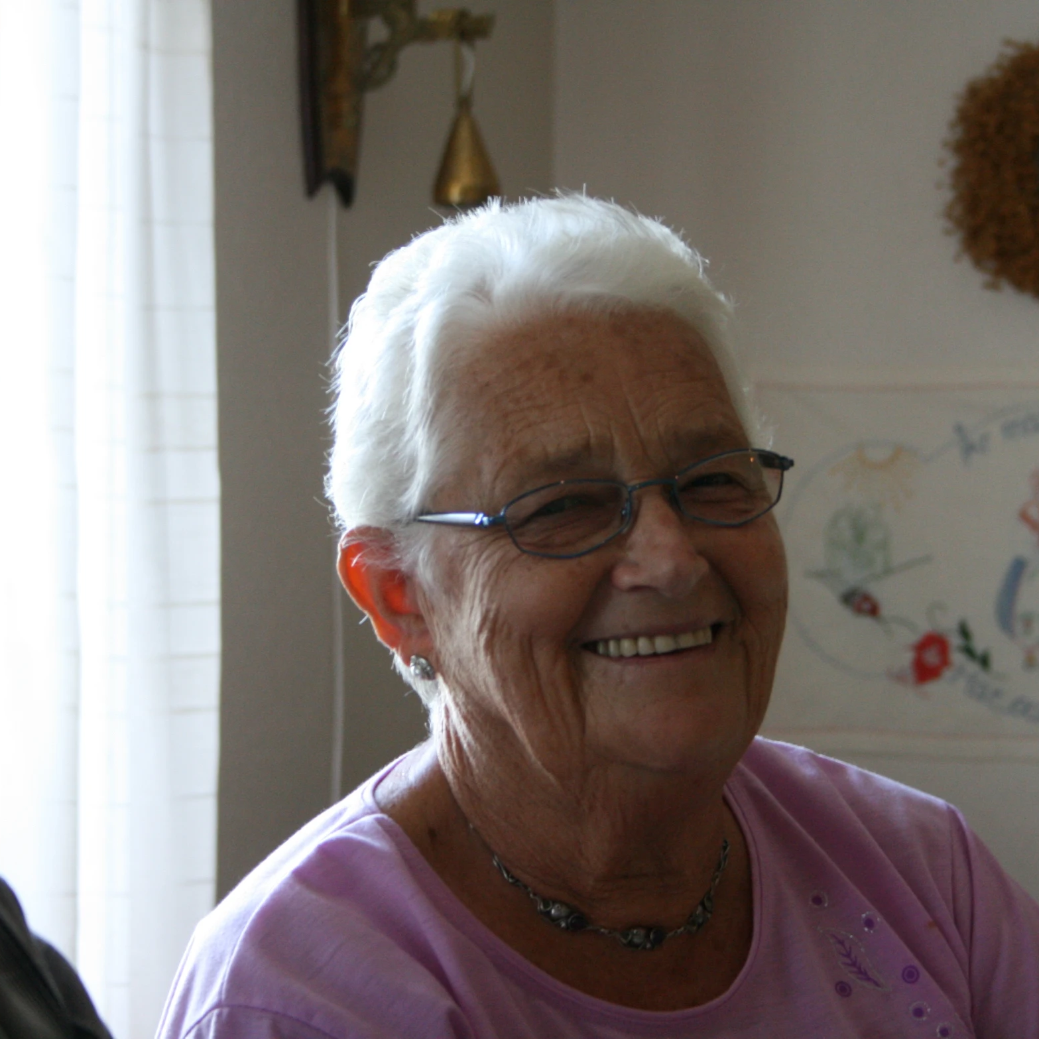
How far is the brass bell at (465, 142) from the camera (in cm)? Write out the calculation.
Edge pixels: (470, 42), (442, 206)
Real span ≈ 30.0 cm
Span in pixels = √((470 − 442)² + (206 − 42)²) = 166 px
Focal length ≈ 1280 px
Depth = focal length × real span ÷ span in pixels = 1280 × 30.0 ÷ 166 = 231.3 cm
